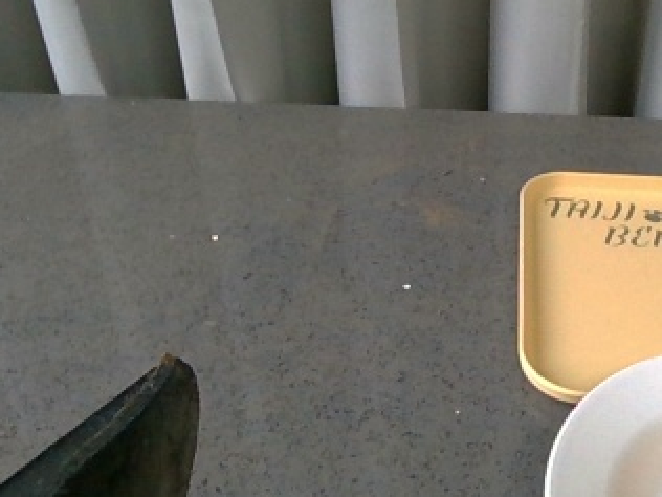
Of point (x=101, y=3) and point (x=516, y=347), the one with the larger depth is point (x=101, y=3).
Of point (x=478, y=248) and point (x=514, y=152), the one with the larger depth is point (x=514, y=152).
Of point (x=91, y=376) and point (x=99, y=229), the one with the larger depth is point (x=99, y=229).
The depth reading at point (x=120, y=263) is 56.2 cm.
